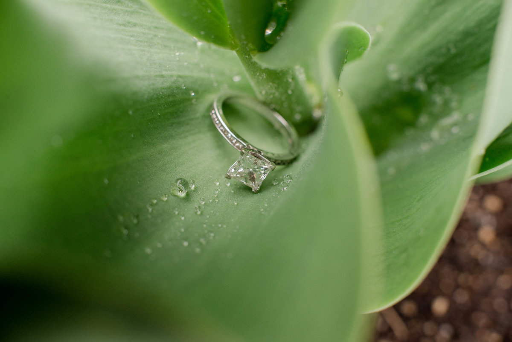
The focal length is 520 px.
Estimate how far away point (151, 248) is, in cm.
8.4
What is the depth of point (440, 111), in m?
0.128
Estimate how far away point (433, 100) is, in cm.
12.9
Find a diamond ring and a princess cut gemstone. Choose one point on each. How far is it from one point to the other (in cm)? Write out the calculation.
Diamond ring: at (250, 153), depth ~ 9.8 cm
Princess cut gemstone: at (250, 169), depth ~ 9.3 cm
Difference across the image ~ 0.3 cm
Depth difference = 9.8 - 9.3 = 0.5 cm
Total distance = sqrt(difference across the image**2 + depth difference**2) = sqrt(0.3**2 + 0.5**2) = 0.6 cm
